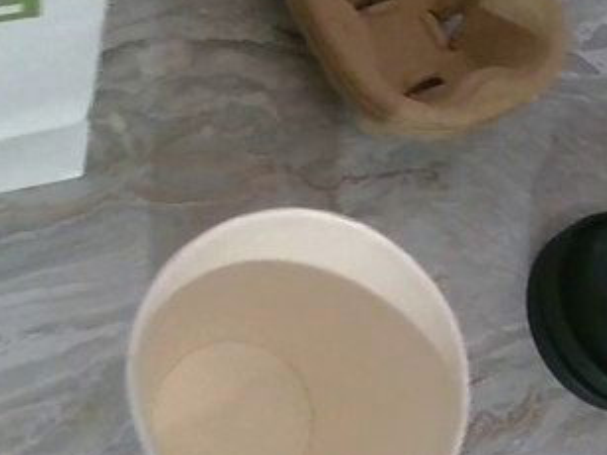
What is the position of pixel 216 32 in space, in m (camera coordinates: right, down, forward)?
(-0.038, -0.086, 0.349)

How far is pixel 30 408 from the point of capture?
10.86 inches

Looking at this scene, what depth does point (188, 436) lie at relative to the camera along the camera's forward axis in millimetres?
284

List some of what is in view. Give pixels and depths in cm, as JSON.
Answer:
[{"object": "open paper cup", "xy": [297, 378], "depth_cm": 30.1}]

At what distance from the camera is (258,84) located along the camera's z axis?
0.35 metres

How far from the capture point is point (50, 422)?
0.28 meters

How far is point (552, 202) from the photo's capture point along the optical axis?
0.37 metres

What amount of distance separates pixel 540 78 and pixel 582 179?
0.09m

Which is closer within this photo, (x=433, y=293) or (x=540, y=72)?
(x=433, y=293)

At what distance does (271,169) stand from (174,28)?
75 mm

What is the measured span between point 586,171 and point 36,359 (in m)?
0.27

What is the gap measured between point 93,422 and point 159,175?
0.329 feet

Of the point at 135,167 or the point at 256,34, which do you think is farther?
the point at 256,34

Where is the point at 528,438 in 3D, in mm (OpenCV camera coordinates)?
(96, 90, 323)

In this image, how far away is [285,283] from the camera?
243 mm

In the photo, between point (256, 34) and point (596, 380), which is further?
point (256, 34)

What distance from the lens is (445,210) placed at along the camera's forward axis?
35.0 centimetres

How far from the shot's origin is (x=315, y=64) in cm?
35.8
